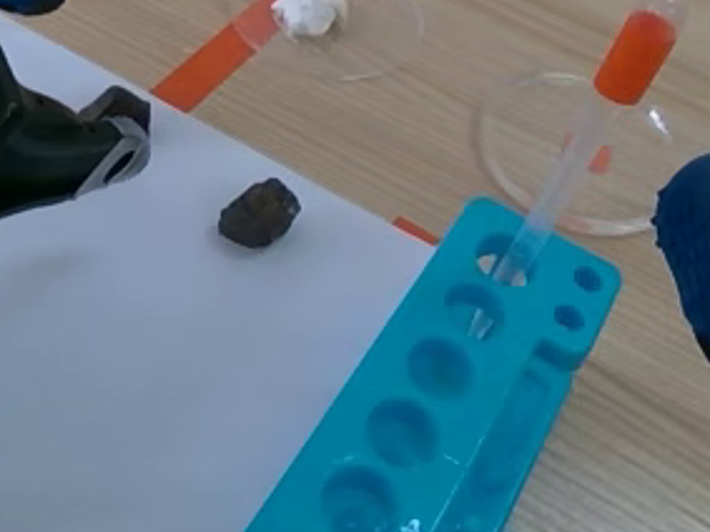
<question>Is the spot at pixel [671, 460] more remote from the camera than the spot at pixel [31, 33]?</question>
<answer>Nope</answer>
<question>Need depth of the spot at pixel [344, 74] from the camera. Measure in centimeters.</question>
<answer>~43.0 centimetres</answer>
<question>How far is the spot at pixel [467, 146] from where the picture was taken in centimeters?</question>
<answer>~41.5 centimetres</answer>
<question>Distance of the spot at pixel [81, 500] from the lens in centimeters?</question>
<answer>~29.5 centimetres</answer>
